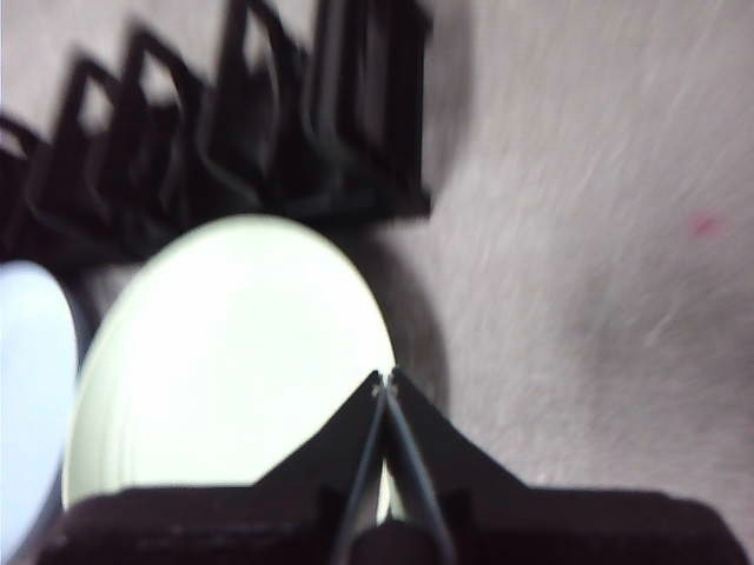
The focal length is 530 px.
| sideways alignment to the green plate near x=224, y=353 | left by 0.085 meters |
| the green plate near x=224, y=353 depth (from camera) | 0.281 meters |
